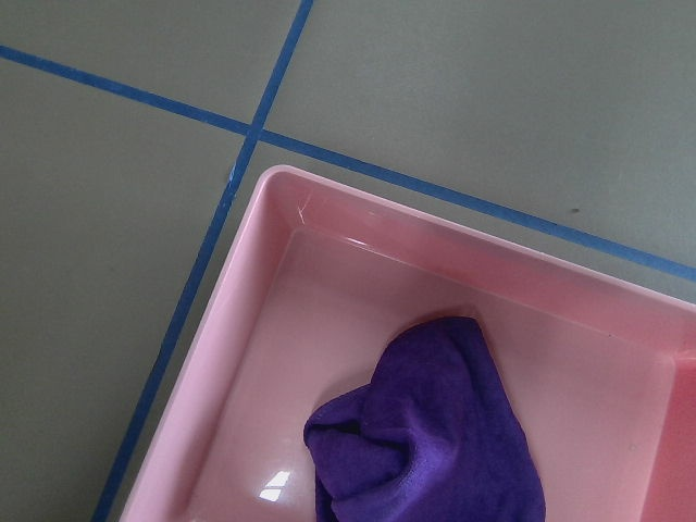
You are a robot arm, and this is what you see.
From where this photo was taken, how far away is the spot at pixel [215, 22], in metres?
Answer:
The spot at pixel [215, 22] sits about 0.42 metres away.
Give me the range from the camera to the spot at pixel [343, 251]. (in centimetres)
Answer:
That's 39 centimetres.
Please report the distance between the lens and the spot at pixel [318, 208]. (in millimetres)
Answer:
Somewhere near 341 millimetres.
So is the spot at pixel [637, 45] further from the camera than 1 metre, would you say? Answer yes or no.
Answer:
no
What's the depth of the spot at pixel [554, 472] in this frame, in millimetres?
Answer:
Somewhere near 359 millimetres.
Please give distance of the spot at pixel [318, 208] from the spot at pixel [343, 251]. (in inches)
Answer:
Approximately 2 inches.
